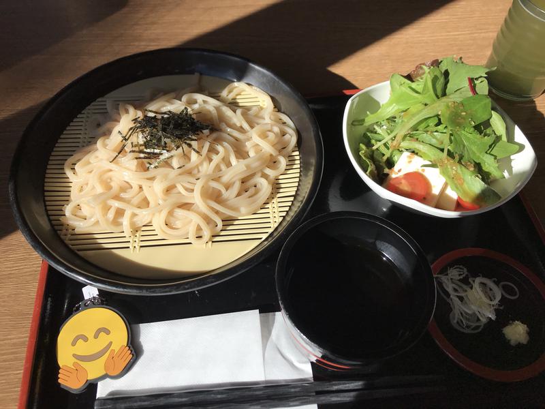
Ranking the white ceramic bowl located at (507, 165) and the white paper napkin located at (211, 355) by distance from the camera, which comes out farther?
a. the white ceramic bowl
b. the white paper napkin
a
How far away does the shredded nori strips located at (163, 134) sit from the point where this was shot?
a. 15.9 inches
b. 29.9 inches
a
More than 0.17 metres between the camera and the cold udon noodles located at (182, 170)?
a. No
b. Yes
b
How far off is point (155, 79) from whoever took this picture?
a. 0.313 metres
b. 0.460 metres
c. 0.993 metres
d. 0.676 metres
b
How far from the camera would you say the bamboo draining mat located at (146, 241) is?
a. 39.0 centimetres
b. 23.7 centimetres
a
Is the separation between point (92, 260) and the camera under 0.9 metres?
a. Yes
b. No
a
